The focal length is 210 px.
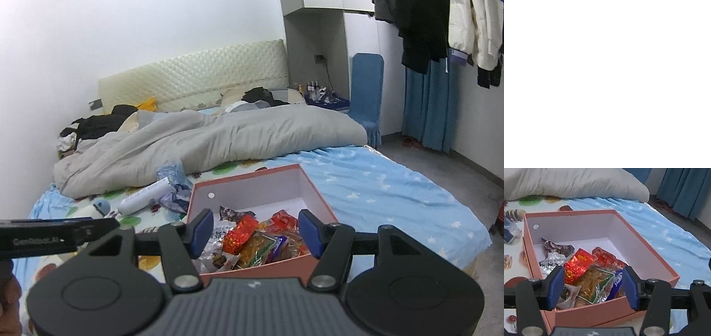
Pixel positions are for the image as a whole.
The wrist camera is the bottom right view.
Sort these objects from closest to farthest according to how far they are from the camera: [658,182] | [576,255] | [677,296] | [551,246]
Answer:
1. [677,296]
2. [576,255]
3. [551,246]
4. [658,182]

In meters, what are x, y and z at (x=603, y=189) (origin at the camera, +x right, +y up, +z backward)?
(-0.015, 0.304, -0.968)

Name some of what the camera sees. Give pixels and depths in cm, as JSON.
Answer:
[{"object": "pink cardboard box", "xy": [650, 250], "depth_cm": 56.8}, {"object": "grey duvet", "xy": [506, 174], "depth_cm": 73.0}]

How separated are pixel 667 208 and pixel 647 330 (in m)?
2.680

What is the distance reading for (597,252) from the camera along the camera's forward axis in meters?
0.646

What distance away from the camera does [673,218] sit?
2.401 meters

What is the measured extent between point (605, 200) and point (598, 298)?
0.610 meters

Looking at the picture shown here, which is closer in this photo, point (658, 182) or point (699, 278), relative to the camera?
point (699, 278)

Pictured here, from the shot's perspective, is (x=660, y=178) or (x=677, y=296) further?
(x=660, y=178)

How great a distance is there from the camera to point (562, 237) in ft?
2.194

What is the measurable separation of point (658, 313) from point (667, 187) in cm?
269.5

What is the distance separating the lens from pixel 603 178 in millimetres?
971

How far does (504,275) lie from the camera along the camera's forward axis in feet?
1.666

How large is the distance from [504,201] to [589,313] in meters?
0.657

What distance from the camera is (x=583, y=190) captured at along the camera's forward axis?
3.043 ft

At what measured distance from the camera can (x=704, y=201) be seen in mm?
2298

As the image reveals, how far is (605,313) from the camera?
40.8 cm

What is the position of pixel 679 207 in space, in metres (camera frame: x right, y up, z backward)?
(0.909, 0.529, -2.428)
